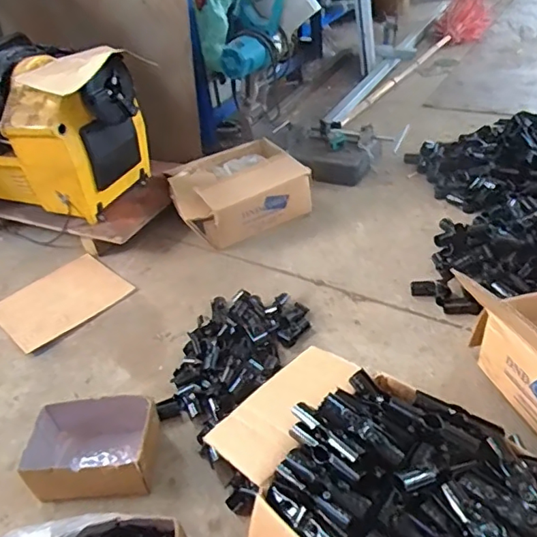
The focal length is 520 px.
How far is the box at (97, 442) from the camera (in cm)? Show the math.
Edges: (23, 450), (156, 450)
Real size ≈ 23.5 cm
Apparent size = 156 − 23 = 133 px
Depth = focal length × real size / apparent size = 520 × 23.5 / 133 = 91.9 cm
